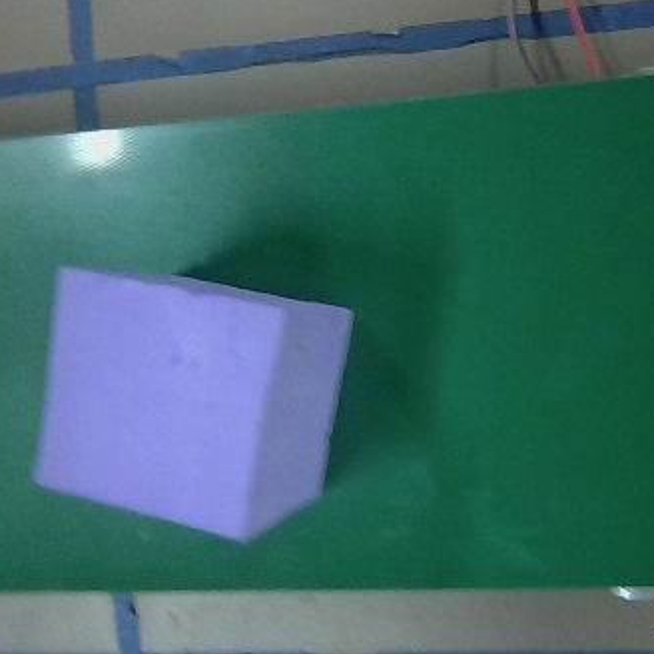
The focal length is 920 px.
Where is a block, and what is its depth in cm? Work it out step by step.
Position in the image: (190, 405)
Endpoints: (49, 380), (330, 430)
Apparent size = sqrt((330 - 49)^2 + (430 - 380)^2) = 285 px
Physical size: about 8.0 cm
Distance from the camera = focal length * physical size / apparent size = 920 * 8.0 / 285 = 25.8 cm
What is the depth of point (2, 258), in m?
0.305
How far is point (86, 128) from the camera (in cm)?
37.3
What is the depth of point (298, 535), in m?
0.288
